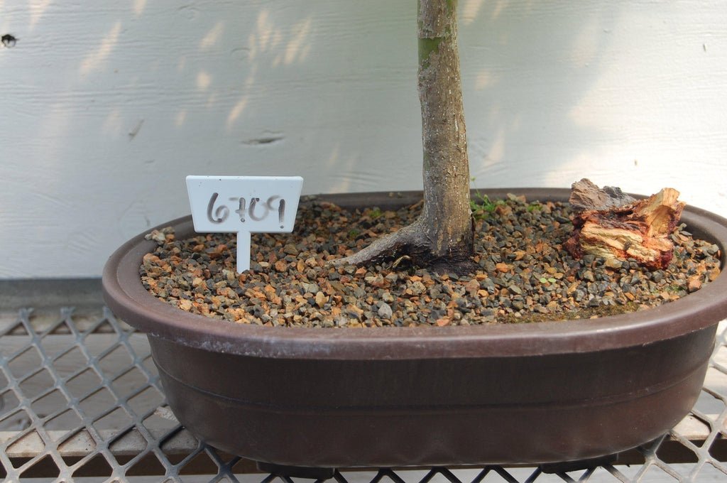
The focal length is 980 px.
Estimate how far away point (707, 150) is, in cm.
64.8
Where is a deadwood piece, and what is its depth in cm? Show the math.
Location: (623, 224)
Edge pixels: (574, 216), (672, 230)
Size in pixels = sqrt((672 - 574)^2 + (230 - 216)^2) = 99 px
True size ≈ 5.3 cm
Distance from the camera = focal length * true size / size in pixels = 980 * 5.3 / 99 = 52.5 cm
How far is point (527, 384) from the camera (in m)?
0.448
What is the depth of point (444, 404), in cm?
45.2
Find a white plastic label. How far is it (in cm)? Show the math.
Location: (243, 207)
Edge pixels: (191, 207), (297, 207)
Size in pixels = 297 - 191 = 106 px
True size ≈ 5.5 cm
Distance from the camera = focal length * true size / size in pixels = 980 * 5.5 / 106 = 50.8 cm
